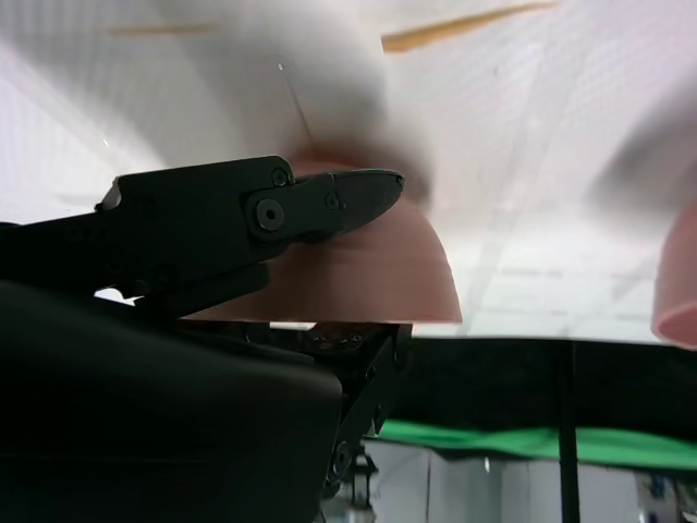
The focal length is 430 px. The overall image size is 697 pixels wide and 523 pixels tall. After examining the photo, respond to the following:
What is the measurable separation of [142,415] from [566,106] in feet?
0.51

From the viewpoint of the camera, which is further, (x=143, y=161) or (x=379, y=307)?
(x=143, y=161)

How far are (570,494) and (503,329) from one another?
389mm

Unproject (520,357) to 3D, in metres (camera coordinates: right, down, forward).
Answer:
(0.309, 0.171, 0.783)

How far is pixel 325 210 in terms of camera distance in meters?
0.10

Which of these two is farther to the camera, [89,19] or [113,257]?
[89,19]

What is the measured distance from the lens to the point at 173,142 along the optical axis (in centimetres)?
18.6

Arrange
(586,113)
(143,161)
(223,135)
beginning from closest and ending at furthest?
1. (586,113)
2. (223,135)
3. (143,161)

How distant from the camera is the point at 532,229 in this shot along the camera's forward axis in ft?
0.77

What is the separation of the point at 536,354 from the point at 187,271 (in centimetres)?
80.4

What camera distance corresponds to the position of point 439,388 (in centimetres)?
79.6

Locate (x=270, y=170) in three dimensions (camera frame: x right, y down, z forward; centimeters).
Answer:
(-1.7, -2.0, 9.1)

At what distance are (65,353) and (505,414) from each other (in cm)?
81.2

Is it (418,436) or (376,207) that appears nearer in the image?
(376,207)

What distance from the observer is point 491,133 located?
0.16 metres

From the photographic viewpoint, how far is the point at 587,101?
14.3cm

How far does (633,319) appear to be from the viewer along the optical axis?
0.39 m

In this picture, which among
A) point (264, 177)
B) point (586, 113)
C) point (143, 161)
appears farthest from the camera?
point (143, 161)

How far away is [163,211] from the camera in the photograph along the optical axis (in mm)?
75

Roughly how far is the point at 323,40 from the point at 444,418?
0.76 m

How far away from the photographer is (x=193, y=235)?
7.9 centimetres

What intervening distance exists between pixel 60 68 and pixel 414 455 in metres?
2.24

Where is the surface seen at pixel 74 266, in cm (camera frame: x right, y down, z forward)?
(-4.3, 0.0, 6.6)
